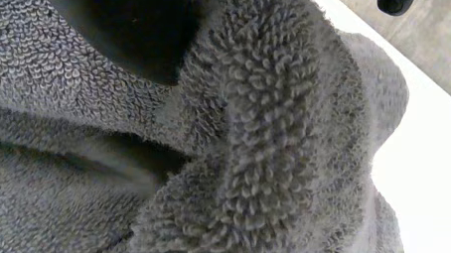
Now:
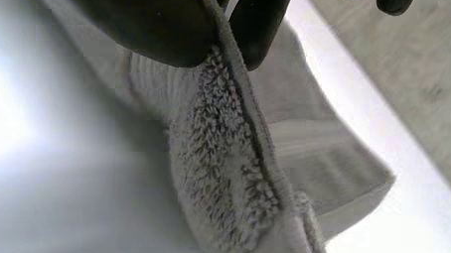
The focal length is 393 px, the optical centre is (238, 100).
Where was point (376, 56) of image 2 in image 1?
[445, 61]
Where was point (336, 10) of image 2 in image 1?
[388, 19]
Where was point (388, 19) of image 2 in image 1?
out of view
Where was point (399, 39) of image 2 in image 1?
out of view
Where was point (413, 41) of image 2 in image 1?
out of view
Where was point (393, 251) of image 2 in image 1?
out of view
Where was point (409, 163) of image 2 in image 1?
out of view
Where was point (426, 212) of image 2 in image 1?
out of view
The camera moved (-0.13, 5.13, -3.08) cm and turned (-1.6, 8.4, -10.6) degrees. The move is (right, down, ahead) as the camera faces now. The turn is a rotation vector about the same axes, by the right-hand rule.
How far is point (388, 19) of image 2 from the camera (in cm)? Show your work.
In image 1: out of view, so can't triangulate
Depth ≈ 67.7 cm
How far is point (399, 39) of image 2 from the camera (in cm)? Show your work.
In image 1: out of view, so can't triangulate
Depth ≈ 66.5 cm
